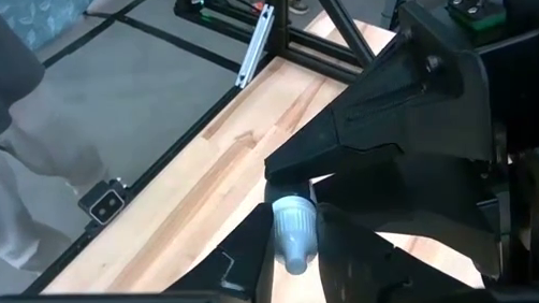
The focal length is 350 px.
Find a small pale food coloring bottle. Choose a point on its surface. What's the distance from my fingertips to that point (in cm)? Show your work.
Where the fingertips would meet: pixel (300, 221), depth ≈ 10.9 cm
Small pale food coloring bottle: pixel (292, 232), depth ≈ 10.4 cm
Forward = object depth - fingertip depth = 10.4 - 10.9 = -0.5 cm
Right of the fingertips ≈ -0.3 cm
Down from the fingertips ≈ 0.3 cm
Distance = sqrt(forward^2 + right^2 + down^2) = sqrt((-0.5)^2 + (-0.3)^2 + 0.3^2) = 0.7 cm
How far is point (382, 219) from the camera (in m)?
0.127
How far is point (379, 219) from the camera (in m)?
0.128
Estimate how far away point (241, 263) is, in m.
0.069
